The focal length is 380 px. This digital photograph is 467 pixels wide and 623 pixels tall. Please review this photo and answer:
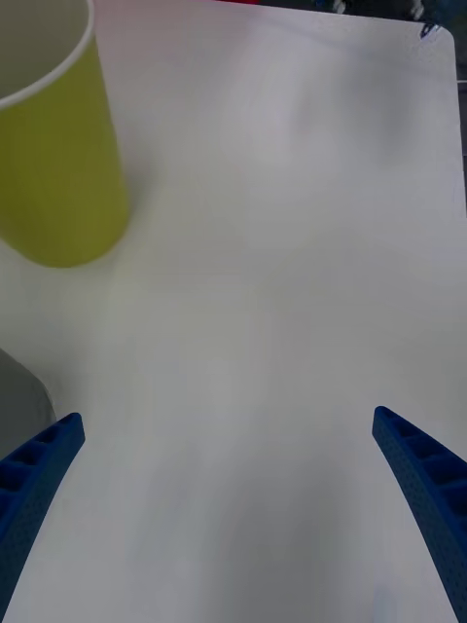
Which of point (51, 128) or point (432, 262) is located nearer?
point (51, 128)

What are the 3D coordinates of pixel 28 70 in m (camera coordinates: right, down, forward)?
(-0.217, -0.258, 0.403)

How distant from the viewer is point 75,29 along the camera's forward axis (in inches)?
13.69

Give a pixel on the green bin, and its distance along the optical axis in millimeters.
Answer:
(54, 157), 316 millimeters

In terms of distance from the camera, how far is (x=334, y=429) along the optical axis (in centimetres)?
38.3

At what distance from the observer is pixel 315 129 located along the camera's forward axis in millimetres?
536

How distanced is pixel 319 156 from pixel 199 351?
1.035 ft

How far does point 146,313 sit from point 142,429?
0.126m

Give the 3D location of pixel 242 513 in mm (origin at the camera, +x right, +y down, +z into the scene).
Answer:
(10, 186, 354)

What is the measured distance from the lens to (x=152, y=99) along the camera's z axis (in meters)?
0.563

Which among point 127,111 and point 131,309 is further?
point 127,111

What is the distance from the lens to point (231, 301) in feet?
1.432

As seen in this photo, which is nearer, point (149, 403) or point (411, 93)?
point (149, 403)

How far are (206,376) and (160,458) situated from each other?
9.2cm

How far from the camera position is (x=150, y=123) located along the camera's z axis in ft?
1.787

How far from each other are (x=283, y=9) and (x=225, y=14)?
10.0cm

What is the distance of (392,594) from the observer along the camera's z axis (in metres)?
0.330

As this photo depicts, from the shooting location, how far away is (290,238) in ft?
1.537

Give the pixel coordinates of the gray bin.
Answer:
(17,399)
